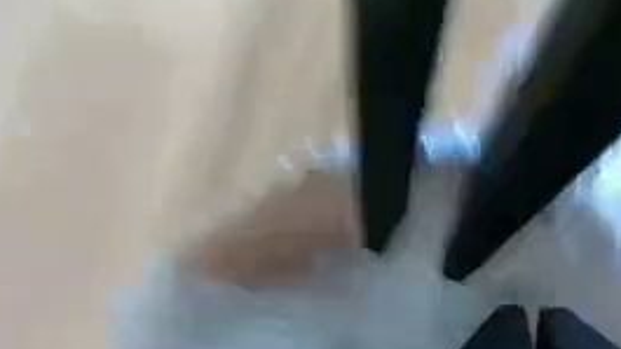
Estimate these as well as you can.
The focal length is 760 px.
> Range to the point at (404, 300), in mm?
around 113 mm
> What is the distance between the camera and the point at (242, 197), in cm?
around 21.9 cm
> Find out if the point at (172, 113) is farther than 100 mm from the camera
yes
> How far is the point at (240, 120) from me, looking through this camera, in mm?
around 223 mm
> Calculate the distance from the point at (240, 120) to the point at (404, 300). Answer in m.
around 0.119 m
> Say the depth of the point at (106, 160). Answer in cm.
around 22.7 cm
